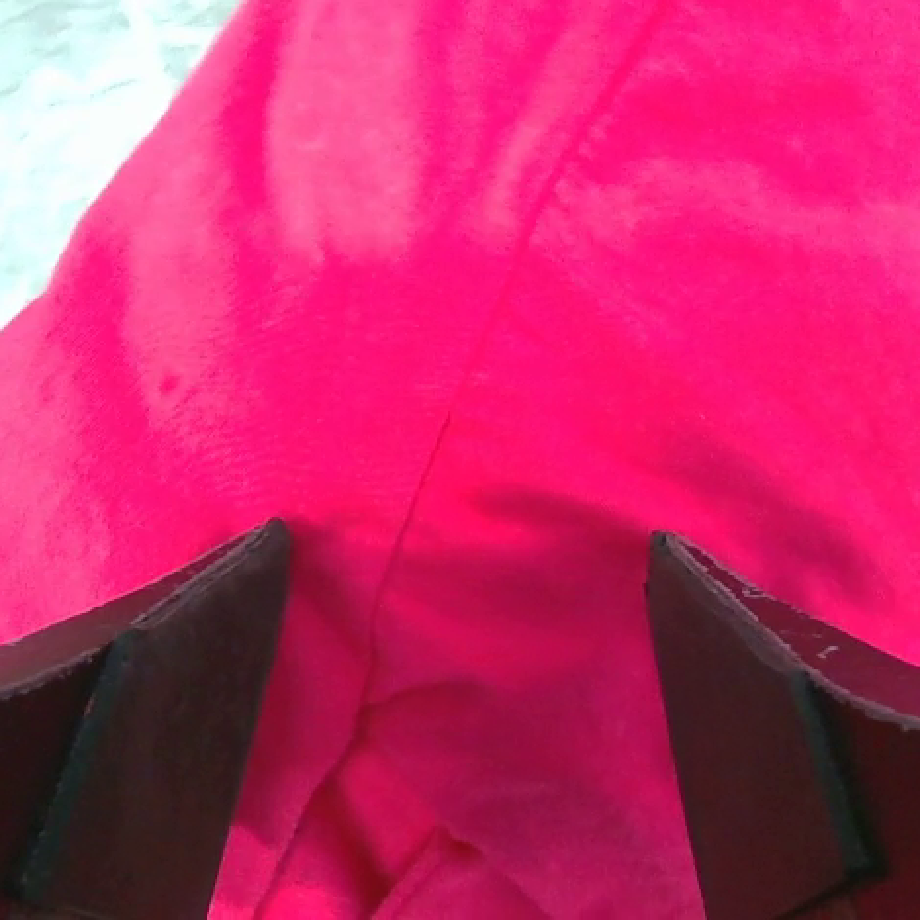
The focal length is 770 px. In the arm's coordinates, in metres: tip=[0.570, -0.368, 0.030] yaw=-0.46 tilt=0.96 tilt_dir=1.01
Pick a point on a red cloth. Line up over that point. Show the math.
Red cloth: at (486, 282)
Going straight down, the gripper lands at: (464, 546)
Offset right in the image ≈ 0.003 m
Offset up in the image ≈ 0.052 m
Image right, in the arm's axes = (cos(yaw), sin(yaw)) = (cos(-0.46), sin(-0.46)) = (0.896, -0.444)
Image up, in the arm's axes = (-sin(yaw), cos(yaw)) = (0.444, 0.896)
Move = offset right × image right + offset up × image up = 0.003 × (0.896, -0.444) + 0.052 × (0.444, 0.896) = (0.026, 0.045) m
Goal = tip + move = (0.570, -0.368) + (0.026, 0.045) = (0.596, -0.323) m
Distance to move = √(0.026² + 0.045²) = 0.052 m
Lined up before the move (within 0.02 m)? 0.052 ≥ 0.02, so no
